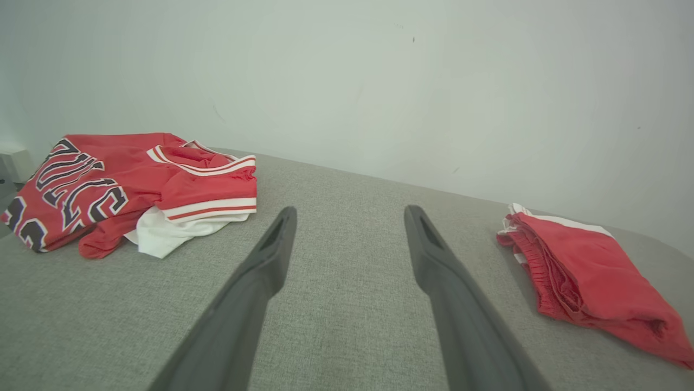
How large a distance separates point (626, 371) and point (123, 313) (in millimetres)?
426

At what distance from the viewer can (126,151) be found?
30.6 cm

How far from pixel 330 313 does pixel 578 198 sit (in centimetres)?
76.5

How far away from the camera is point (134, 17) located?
0.518 meters

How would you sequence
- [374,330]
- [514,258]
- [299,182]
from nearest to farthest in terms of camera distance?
[374,330] < [514,258] < [299,182]

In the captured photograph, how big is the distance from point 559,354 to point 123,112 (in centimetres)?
90.3

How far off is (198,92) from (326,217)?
0.491 metres

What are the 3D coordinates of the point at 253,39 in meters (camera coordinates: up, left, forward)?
(0.347, 0.194, 0.532)

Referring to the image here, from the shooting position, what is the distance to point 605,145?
59.1 centimetres

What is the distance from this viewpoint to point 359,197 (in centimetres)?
38.1

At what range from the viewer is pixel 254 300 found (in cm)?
7.1

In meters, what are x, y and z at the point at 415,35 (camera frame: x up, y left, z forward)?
(0.344, -0.137, 0.516)

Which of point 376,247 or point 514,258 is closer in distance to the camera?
point 376,247

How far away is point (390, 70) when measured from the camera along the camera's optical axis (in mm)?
547

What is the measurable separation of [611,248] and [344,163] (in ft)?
1.646

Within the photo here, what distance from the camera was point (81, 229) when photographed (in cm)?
22.7

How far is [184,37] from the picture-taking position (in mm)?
534

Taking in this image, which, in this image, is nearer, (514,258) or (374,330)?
(374,330)

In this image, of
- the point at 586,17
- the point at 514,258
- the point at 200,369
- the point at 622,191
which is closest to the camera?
the point at 200,369

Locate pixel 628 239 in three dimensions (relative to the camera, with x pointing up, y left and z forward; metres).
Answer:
(-0.061, -0.524, 0.459)

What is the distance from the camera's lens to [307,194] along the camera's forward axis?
36.2 cm

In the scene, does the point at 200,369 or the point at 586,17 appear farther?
the point at 586,17

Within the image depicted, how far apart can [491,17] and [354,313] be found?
1.982 feet
